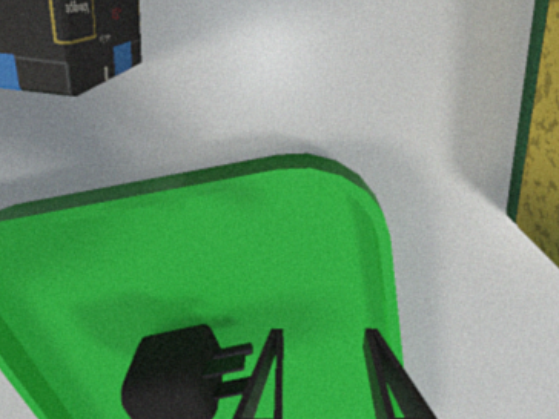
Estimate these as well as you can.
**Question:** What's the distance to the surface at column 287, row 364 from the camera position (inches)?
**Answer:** ~7.2in

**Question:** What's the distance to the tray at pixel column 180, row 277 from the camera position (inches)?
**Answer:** ~6.2in

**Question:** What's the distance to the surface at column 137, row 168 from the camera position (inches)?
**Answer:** ~5.3in

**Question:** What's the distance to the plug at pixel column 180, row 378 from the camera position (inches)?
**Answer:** ~5.7in

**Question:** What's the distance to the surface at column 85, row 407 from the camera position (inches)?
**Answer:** ~7.8in

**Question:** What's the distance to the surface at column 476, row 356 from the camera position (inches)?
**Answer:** ~7.3in

